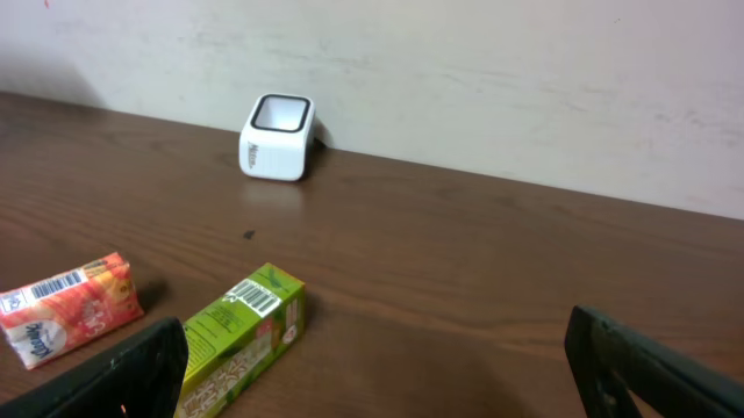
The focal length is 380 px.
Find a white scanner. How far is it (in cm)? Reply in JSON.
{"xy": [277, 129], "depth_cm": 48.6}
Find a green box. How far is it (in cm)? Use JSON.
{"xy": [244, 330], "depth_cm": 22.1}
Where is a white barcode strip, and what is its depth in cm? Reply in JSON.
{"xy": [254, 295], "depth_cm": 24.5}
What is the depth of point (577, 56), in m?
0.473
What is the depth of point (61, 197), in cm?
42.4
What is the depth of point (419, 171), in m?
0.570
